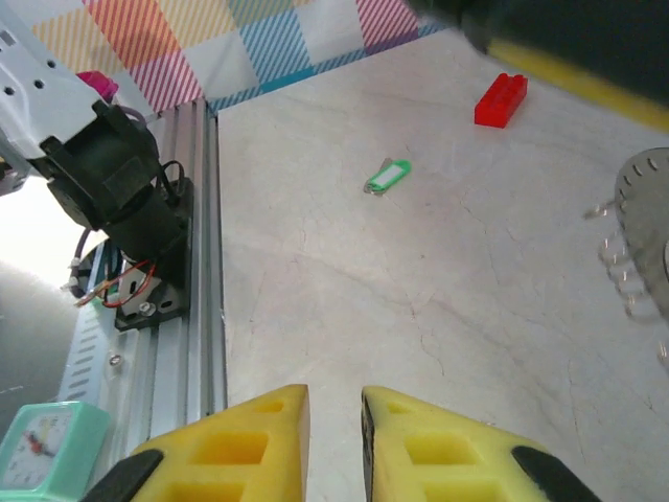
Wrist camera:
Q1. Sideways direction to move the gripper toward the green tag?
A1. right

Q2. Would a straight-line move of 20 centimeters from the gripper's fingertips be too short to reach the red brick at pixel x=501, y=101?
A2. Yes.

